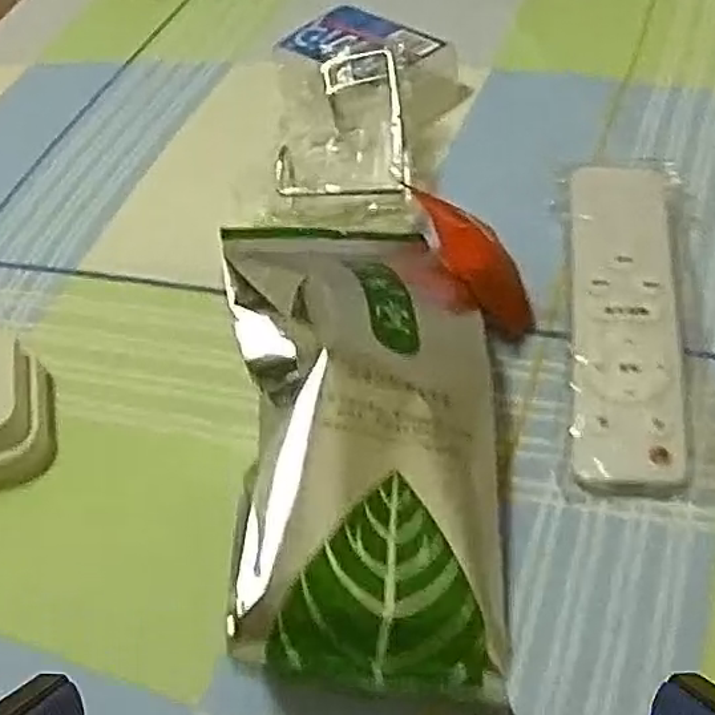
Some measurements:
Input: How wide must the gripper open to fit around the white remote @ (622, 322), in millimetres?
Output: Approx. 40 millimetres
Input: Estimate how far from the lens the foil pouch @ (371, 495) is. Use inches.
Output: Approx. 11.3 inches
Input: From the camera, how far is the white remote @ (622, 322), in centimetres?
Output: Approx. 34.5 centimetres
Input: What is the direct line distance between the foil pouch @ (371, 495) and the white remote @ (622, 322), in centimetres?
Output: Approx. 12.3 centimetres
